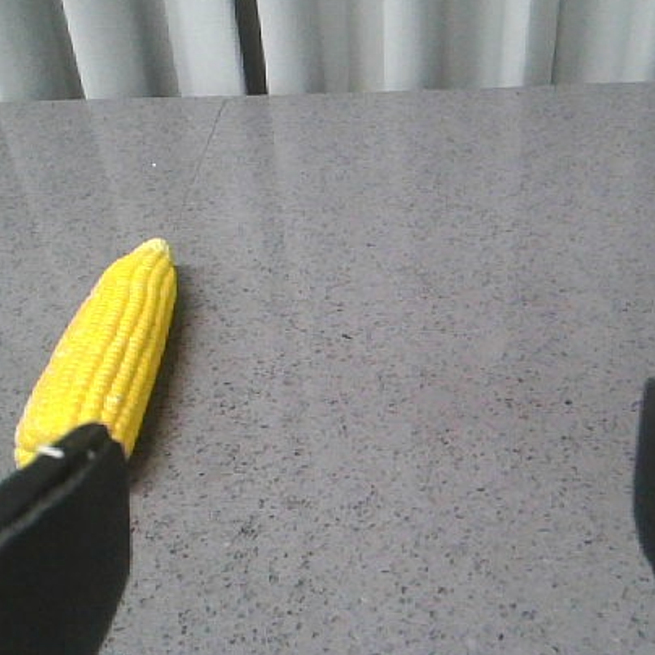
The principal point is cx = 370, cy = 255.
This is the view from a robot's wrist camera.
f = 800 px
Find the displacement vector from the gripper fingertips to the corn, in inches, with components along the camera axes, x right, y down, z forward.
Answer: [-5.0, 0.8, 9.8]
